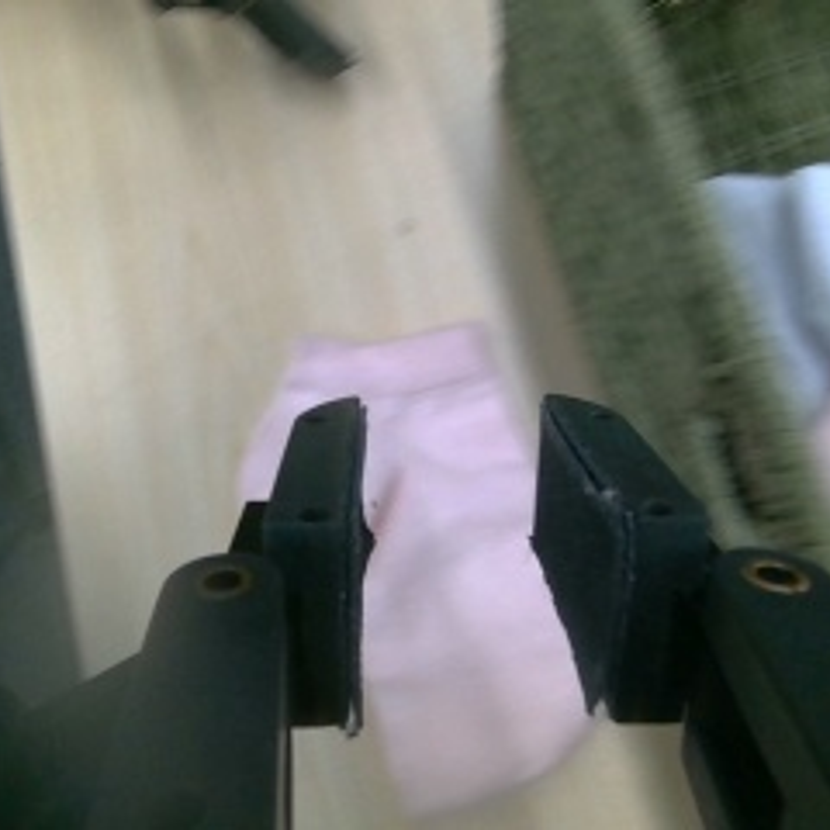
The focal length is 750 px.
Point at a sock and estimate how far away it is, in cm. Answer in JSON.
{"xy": [434, 371], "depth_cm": 25.9}
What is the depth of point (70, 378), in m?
0.28
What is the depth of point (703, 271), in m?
0.13
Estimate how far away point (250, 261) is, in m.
0.28
